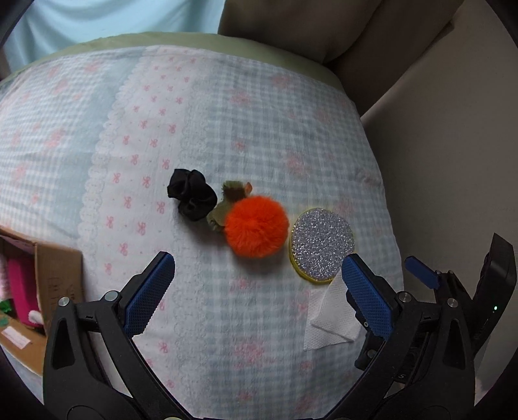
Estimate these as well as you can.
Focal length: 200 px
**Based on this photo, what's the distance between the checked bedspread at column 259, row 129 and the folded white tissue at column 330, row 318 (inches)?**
Just about 12.2 inches.

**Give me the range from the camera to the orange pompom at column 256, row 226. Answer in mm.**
Close to 198 millimeters.

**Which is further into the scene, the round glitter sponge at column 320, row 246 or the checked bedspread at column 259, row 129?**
My answer is the checked bedspread.

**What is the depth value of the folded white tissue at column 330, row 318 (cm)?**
23.1 centimeters.

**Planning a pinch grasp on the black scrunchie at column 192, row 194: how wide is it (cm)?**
Probably around 3.6 centimeters.

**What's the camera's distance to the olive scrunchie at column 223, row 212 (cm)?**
21.5 centimeters or so.

